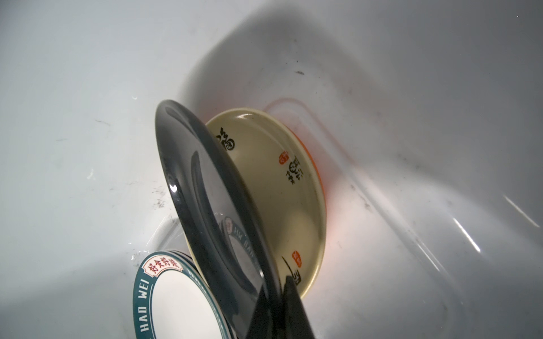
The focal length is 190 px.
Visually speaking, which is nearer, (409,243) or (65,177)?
(409,243)

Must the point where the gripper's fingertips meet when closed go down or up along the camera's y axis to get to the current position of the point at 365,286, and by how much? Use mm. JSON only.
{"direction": "down", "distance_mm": 20}

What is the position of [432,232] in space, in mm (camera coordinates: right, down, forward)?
(90, 30, 110)

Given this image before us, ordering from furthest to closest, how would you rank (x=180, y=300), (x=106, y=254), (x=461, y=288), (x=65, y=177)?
(x=106, y=254) → (x=180, y=300) → (x=65, y=177) → (x=461, y=288)

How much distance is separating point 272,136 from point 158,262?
19.8cm

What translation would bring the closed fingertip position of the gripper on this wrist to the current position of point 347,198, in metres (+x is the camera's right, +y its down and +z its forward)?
(0.051, -0.036, 0.039)

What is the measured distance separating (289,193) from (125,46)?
124 mm

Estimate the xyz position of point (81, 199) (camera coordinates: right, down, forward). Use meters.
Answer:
(-0.177, 0.020, 0.172)

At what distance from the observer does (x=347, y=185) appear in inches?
5.24

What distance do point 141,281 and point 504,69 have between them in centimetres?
35.7

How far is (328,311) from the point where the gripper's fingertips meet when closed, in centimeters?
7.9

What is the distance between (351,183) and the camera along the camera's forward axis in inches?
5.19

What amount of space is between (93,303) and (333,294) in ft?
1.008

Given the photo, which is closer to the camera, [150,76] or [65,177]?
[150,76]

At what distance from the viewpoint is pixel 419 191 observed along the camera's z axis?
0.365ft

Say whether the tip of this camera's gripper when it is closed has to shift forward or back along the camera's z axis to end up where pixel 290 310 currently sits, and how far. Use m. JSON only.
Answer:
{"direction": "back", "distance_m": 0.023}

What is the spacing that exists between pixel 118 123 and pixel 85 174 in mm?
56

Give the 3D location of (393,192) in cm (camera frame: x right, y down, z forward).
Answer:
(7.3, 1.0, 11.9)

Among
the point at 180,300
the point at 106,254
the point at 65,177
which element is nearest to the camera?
the point at 65,177

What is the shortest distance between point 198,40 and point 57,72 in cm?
7.4

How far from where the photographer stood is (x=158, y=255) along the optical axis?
0.695ft

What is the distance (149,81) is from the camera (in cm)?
12.5

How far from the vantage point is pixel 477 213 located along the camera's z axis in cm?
9.9

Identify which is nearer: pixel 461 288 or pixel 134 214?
pixel 461 288

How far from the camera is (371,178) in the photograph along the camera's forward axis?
0.125m

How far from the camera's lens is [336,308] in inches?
5.59

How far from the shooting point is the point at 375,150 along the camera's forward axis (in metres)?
0.122
